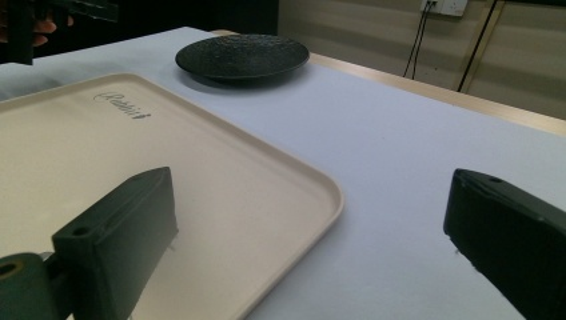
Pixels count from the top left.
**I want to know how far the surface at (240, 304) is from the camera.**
0.168m

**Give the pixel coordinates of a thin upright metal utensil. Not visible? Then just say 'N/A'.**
N/A

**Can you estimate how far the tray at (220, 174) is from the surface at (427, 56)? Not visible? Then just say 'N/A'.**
1.418m

